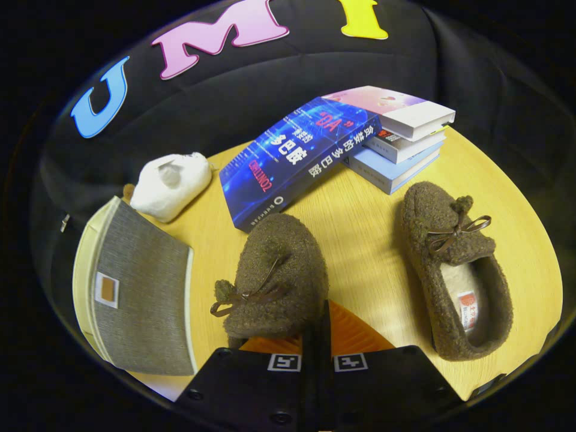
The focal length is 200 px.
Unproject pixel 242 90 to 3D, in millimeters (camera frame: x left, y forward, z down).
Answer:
(148, 436, -404)

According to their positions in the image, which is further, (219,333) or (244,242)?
(244,242)

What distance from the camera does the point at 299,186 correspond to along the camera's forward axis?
0.273 m

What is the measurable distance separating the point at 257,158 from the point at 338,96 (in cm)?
24.1

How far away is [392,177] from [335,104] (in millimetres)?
188

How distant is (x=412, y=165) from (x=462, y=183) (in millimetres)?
103

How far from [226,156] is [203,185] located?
0.488 ft

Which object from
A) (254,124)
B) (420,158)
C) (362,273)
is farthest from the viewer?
(254,124)

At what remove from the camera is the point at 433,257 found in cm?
13.2

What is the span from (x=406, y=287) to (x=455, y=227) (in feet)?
0.311

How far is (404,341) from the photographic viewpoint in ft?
0.448

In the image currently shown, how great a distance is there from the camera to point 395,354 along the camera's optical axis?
0.173ft

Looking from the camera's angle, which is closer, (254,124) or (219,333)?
(219,333)

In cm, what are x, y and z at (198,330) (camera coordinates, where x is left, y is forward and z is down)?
(14.5, 22.7, 19.2)

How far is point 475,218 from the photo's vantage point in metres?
0.182

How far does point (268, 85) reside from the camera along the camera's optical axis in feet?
1.433

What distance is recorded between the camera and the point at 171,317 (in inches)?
8.30

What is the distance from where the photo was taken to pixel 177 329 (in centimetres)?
20.8

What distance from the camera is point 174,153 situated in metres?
0.559

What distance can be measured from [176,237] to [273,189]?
263mm

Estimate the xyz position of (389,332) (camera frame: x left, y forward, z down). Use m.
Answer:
(-0.100, 0.151, 0.141)

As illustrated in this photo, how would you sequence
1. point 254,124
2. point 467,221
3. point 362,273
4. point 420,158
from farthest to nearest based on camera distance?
point 254,124, point 420,158, point 362,273, point 467,221
